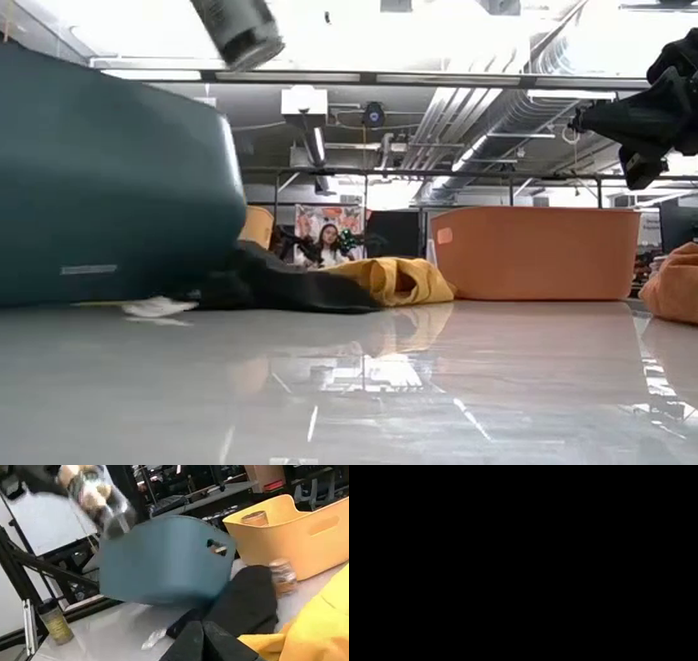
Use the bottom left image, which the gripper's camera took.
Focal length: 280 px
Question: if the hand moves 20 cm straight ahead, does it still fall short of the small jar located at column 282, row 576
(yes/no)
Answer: Yes

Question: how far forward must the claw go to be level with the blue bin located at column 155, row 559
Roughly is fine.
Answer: I'd say 30 cm.

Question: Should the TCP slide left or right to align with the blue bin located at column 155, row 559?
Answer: Left!

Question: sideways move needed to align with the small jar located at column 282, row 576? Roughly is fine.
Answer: 17 cm to the right to line up with the small jar located at column 282, row 576.

